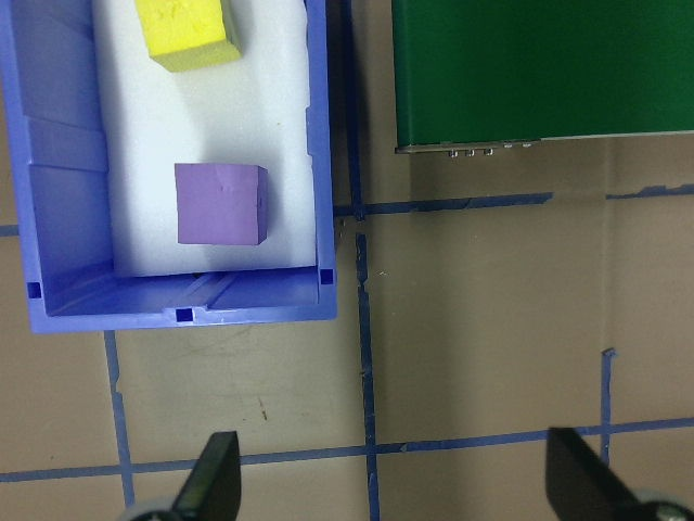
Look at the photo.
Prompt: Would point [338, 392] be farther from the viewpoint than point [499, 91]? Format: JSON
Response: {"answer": true}

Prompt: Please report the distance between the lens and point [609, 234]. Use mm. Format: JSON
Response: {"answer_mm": 473}

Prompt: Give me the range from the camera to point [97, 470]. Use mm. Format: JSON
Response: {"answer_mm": 490}

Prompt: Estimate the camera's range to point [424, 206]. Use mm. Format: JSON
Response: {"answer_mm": 462}

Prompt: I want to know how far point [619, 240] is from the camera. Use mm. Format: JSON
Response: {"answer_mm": 474}

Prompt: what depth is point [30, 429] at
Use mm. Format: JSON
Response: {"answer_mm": 481}

